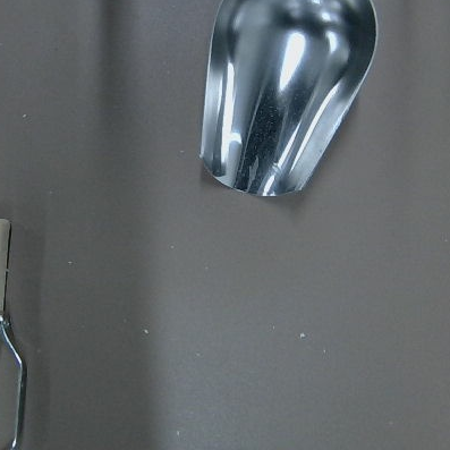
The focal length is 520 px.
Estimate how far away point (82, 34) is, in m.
0.362
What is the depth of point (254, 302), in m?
0.352
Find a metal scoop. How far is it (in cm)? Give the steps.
Position in the image: (295, 27)
Endpoints: (213, 32), (368, 63)
Size in pixels = sqrt((368 - 213)**2 + (63 - 32)**2) = 158 px
True size ~ 10.0 cm
Depth = focal length * true size / size in pixels = 520 * 10.0 / 158 = 32.9 cm
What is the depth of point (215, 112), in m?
0.344
